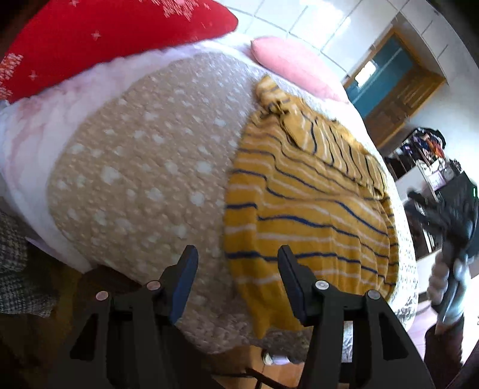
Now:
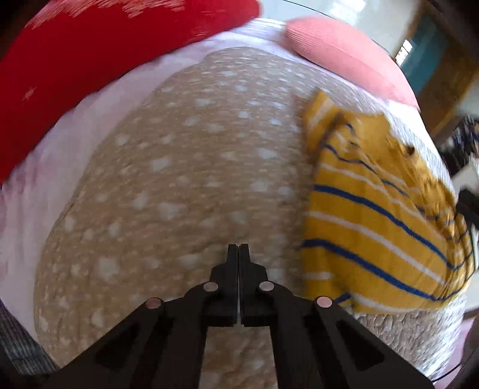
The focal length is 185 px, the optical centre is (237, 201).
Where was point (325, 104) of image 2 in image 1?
[266, 84]
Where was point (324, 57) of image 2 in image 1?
[276, 65]
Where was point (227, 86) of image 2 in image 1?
[209, 71]
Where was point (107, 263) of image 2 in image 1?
[144, 116]
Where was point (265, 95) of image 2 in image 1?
[231, 79]
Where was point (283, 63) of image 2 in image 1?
[246, 66]
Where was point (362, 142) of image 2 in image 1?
[288, 103]
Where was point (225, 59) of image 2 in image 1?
[207, 57]
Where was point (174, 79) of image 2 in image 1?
[177, 62]
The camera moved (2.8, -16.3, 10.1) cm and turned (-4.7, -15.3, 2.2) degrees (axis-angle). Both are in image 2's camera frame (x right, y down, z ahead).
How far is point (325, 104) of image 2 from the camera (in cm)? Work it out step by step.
Match in image 1: (266, 84)
Lens distortion: too large to triangulate
Estimated depth ≈ 19.4 cm
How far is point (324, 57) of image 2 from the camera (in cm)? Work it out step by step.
Match in image 1: (276, 65)
Lens distortion: too large to triangulate
Estimated depth ≈ 29.8 cm
